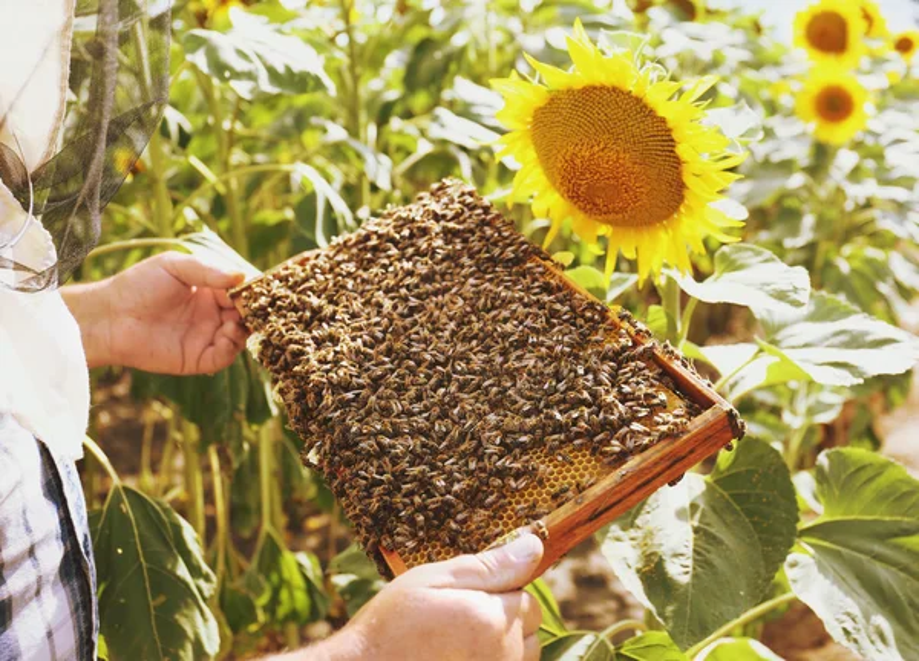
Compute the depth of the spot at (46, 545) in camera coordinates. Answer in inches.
About 42.5 in
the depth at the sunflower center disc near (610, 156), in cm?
About 122.4 cm
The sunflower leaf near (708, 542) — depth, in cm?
About 130.4 cm
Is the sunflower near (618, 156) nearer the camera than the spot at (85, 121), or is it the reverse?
The spot at (85, 121)
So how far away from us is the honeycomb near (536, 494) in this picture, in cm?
About 111.1 cm
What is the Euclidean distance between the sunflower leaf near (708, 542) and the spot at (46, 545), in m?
About 0.593 m
